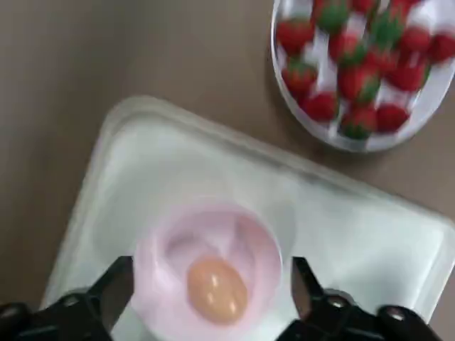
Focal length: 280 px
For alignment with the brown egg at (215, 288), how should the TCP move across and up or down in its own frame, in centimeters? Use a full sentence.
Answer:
The gripper should go 0.4 cm to the left and 5.2 cm down.
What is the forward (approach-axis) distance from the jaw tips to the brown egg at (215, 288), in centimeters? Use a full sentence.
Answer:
Moving straight along its axis, the tool tip reaches the level of the brown egg at (215, 288) after 6.4 cm.
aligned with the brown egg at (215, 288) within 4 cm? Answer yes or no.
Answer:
No
